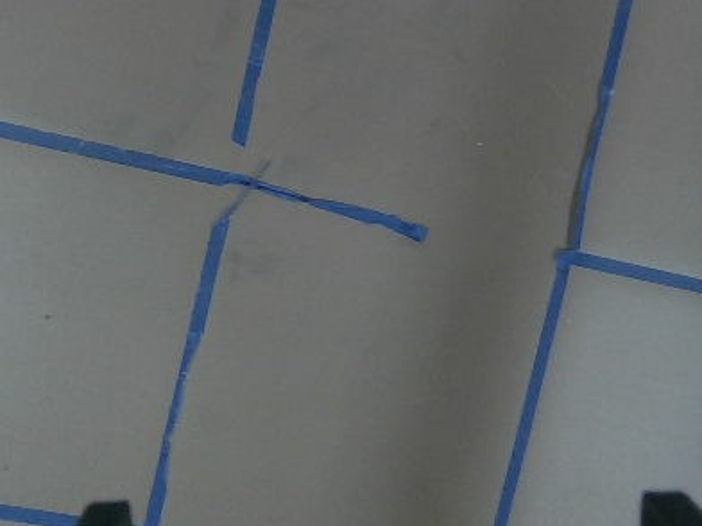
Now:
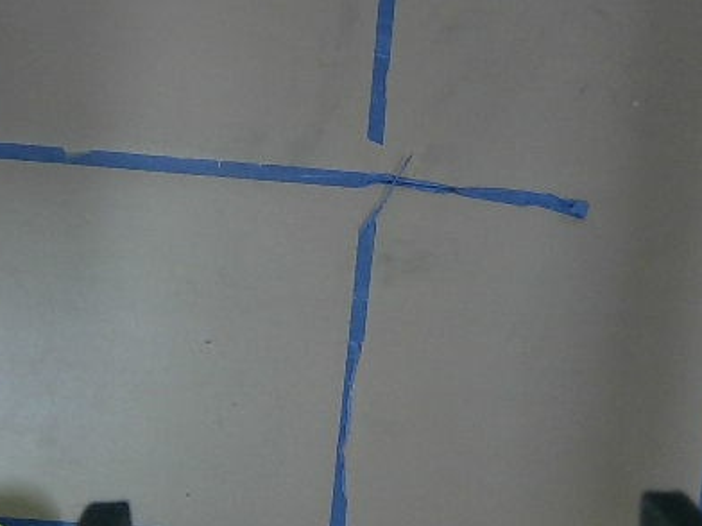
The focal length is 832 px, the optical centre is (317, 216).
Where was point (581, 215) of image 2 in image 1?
[419, 239]
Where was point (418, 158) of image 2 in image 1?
[276, 164]
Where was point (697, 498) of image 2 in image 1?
[493, 513]
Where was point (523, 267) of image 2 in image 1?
[361, 280]
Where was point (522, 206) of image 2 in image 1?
[367, 223]
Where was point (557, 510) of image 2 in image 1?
[365, 514]
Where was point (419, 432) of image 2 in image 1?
[245, 427]
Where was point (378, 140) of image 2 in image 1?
[241, 142]
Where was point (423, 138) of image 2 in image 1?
[284, 147]
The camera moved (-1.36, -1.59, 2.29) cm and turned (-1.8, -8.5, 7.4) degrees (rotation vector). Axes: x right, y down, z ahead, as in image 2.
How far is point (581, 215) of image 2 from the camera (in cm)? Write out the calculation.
Match in image 1: (419, 239)
Lens distortion: small
Corrected for the turn = (419, 239) rotated by (1.8, 8.5, -7.4) degrees = (548, 191)
Disparity in x = 548 - 581 = -33 px
Pixels from centre = 548 - 317 = 231 px
Depth = (focal length * move right - pixels from centre * move ahead) / disparity = (832 * (-1.36) - 231 * 2.29) / (-33) = (-1131.52 - 528.99) / (-33) = -1660.51 / (-33) = 50.3 cm
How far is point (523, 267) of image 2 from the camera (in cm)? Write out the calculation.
Match in image 1: (361, 280)
Lens distortion: small
Corrected for the turn = (361, 280) rotated by (1.8, 8.5, -7.4) degrees = (493, 240)
Disparity in x = 493 - 523 = -30 px
Pixels from centre = 493 - 317 = 176 px
Depth = (focal length * move right - pixels from centre * move ahead) / disparity = (832 * (-1.36) - 176 * 2.29) / (-30) = (-1131.52 - 403.04) / (-30) = -1534.56 / (-30) = 51.2 cm
